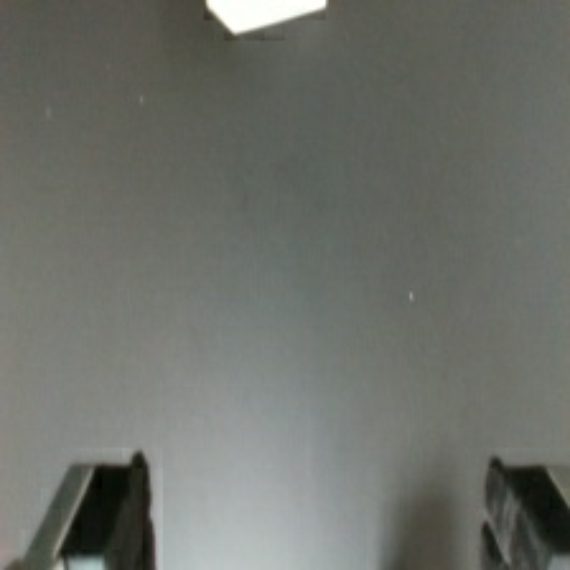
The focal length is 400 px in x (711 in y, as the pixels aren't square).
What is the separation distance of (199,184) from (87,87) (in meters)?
0.042

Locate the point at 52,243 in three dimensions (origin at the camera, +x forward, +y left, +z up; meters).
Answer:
(0.146, 0.086, 0.008)

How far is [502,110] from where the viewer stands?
0.424 feet

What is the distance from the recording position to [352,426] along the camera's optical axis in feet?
0.475

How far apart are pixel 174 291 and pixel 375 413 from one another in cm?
7.6

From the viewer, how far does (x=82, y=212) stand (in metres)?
0.144

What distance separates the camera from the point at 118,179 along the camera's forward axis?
14.1 cm

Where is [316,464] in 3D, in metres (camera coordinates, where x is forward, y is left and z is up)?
(0.147, -0.010, -0.038)

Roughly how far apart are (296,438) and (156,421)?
0.172 ft

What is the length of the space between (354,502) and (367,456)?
0.44 inches

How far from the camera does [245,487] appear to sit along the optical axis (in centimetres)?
15.1

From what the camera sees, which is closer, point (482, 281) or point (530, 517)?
point (530, 517)

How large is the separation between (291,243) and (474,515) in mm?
86

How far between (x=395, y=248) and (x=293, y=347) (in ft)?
0.132

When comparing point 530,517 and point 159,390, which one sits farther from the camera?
point 159,390

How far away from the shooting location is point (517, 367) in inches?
5.42

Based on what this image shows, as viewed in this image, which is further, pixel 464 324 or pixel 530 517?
pixel 464 324

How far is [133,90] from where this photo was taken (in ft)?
0.451

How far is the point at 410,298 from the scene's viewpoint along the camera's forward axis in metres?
0.138

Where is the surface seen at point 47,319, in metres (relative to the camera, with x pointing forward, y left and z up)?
(0.149, 0.090, -0.008)

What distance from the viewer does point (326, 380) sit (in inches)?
5.66
